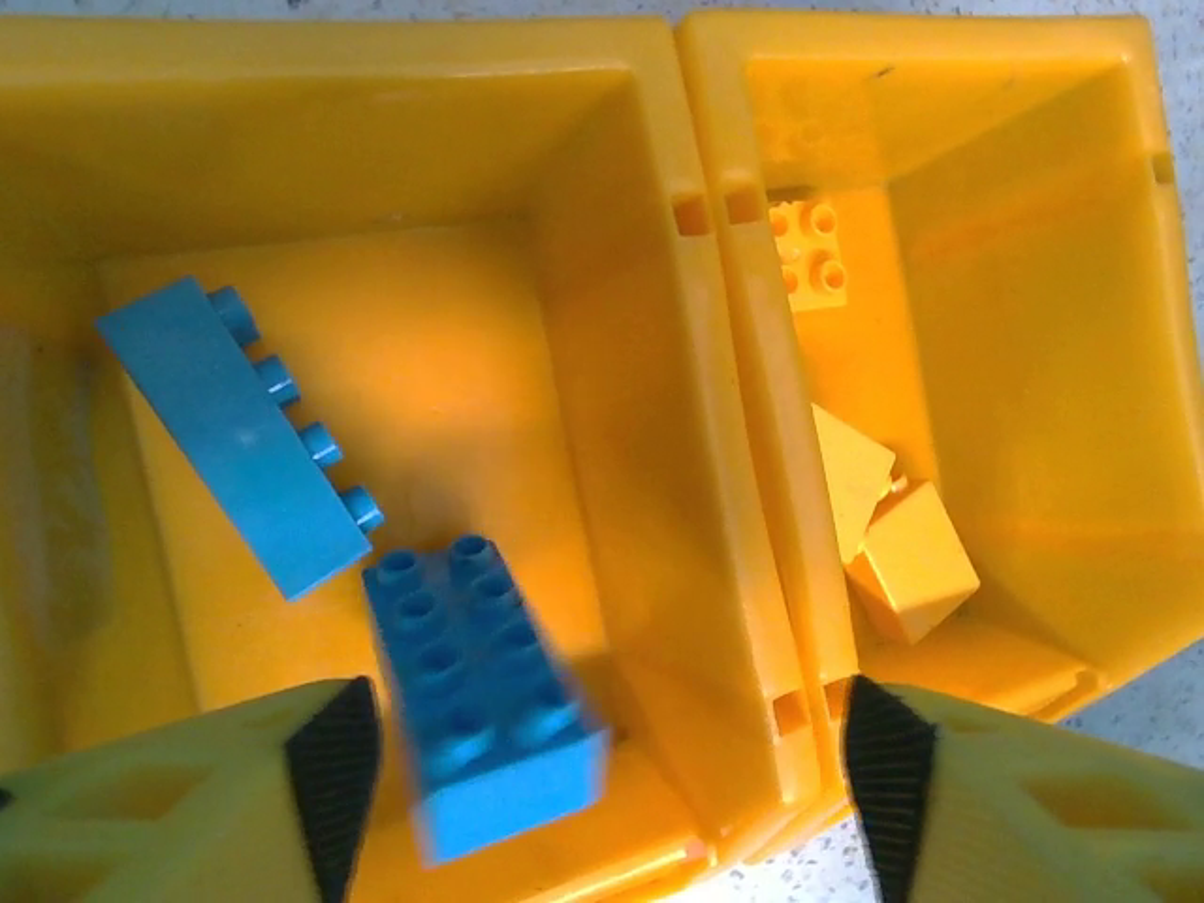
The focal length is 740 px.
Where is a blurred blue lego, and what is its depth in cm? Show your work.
Location: (486, 698)
Endpoints: (399, 711), (566, 675)
Span in the image = sqrt((566 - 399)**2 + (711 - 675)**2) = 171 px
Actual span ~ 2.9 cm
Distance from the camera = focal length * actual span / span in the image = 740 * 2.9 / 171 = 12.5 cm
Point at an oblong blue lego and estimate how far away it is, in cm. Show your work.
Location: (236, 433)
Endpoints: (155, 294), (346, 569)
Span in the image = sqrt((346 - 155)**2 + (569 - 294)**2) = 335 px
Actual span ~ 6.3 cm
Distance from the camera = focal length * actual span / span in the image = 740 * 6.3 / 335 = 13.9 cm
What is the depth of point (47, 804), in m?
0.062
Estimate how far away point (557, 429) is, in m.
0.193
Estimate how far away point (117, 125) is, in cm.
10.6
